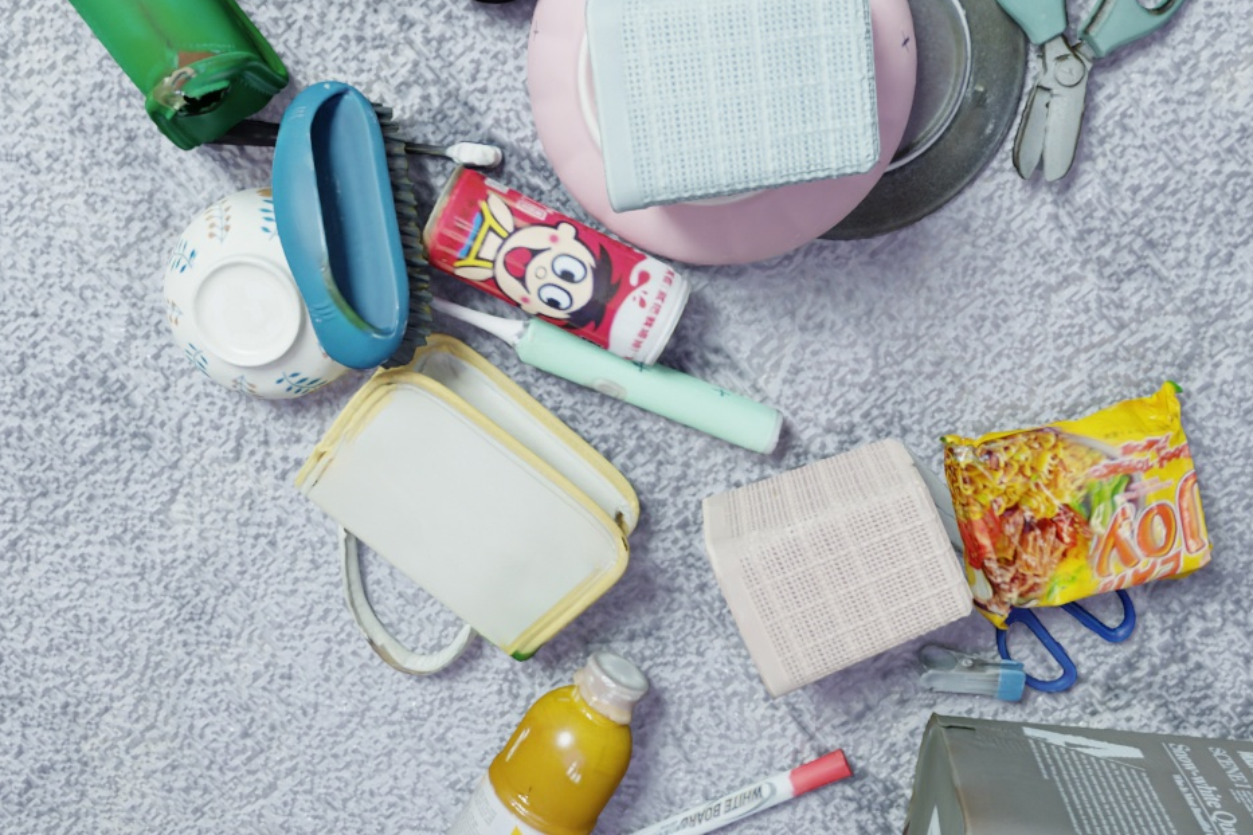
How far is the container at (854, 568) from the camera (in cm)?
63.7
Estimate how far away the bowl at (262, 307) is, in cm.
63.5
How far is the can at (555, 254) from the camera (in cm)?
62.8
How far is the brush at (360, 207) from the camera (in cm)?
58.3
